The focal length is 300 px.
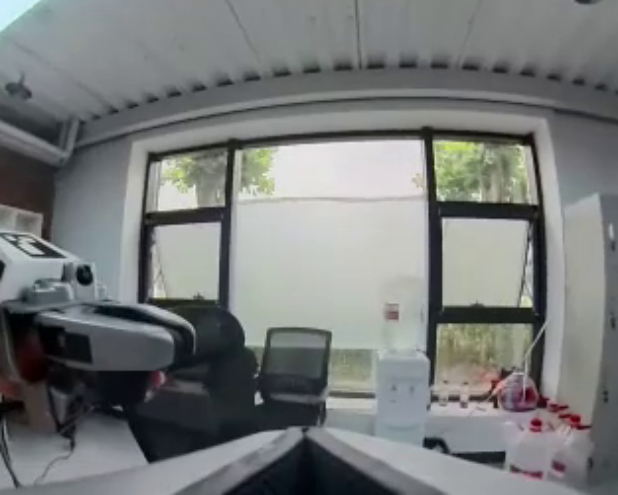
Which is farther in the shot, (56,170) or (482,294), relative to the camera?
(56,170)

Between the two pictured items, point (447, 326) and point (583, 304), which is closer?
point (583, 304)

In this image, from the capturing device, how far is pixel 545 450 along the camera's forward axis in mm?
1211

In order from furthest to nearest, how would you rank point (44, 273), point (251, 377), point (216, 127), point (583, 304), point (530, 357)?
point (216, 127)
point (530, 357)
point (583, 304)
point (251, 377)
point (44, 273)

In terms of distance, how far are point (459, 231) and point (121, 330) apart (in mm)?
2578

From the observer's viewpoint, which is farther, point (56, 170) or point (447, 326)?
point (56, 170)

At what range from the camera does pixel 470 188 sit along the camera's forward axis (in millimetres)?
2392

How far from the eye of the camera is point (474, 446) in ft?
5.621

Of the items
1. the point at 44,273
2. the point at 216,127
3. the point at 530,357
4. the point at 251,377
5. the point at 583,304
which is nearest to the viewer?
the point at 44,273

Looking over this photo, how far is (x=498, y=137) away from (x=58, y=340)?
3.057 m

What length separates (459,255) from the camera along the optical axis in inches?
91.28

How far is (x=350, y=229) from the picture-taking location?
2500 mm

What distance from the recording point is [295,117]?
2.400 m

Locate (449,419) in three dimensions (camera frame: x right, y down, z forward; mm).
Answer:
(1011, 1202, 1796)

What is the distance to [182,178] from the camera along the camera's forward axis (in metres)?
2.892

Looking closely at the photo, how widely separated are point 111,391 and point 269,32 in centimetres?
230.0

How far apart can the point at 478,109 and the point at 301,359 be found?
7.760 ft

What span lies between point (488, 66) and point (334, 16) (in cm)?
126.2

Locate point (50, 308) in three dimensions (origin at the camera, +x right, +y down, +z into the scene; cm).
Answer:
(-18.8, 4.0, 17.2)

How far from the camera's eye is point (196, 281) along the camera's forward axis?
8.926 feet

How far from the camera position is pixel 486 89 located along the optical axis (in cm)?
202.6

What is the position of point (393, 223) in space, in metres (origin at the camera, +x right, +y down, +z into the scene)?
(0.705, -0.204, 2.442)

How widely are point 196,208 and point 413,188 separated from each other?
6.532ft
